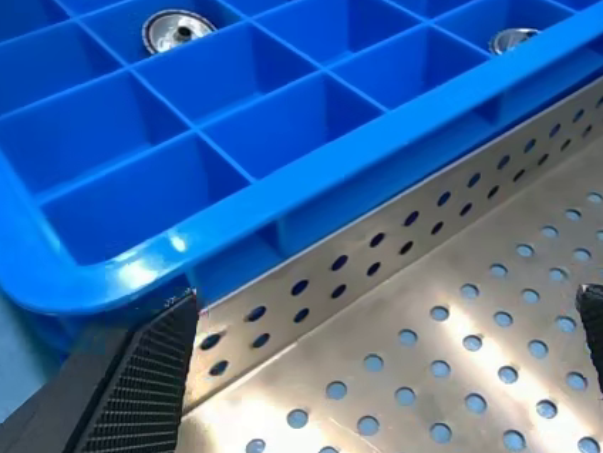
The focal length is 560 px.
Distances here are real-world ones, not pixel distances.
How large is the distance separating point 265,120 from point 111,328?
0.143 m

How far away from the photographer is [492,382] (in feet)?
0.580

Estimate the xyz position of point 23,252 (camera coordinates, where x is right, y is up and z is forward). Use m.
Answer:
(-0.065, -0.006, 0.135)

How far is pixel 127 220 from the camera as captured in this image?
197 millimetres

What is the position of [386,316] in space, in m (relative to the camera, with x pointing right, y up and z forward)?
(0.029, -0.031, 0.193)

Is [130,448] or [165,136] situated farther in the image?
[165,136]

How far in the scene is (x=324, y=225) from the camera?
0.163 meters

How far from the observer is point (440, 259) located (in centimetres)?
21.0

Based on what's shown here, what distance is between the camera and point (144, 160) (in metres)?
0.187

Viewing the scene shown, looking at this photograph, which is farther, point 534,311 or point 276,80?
point 276,80

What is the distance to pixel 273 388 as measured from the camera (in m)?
0.176

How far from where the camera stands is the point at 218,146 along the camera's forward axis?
190 millimetres

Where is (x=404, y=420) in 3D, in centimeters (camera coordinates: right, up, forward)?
(3.1, -5.9, 16.9)

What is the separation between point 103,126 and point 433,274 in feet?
0.465

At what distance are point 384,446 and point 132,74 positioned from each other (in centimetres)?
16.4

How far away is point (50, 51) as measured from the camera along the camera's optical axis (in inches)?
9.92

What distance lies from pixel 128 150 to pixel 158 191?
0.055 metres

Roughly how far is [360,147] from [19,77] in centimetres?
17.0

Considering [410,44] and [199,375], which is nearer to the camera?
[199,375]

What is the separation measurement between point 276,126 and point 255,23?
56 millimetres

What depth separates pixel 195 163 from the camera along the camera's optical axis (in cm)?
20.1

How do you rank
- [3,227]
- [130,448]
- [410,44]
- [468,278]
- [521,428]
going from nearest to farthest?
[130,448] → [3,227] → [521,428] → [468,278] → [410,44]

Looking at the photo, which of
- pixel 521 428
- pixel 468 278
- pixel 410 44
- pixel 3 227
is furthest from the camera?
pixel 410 44
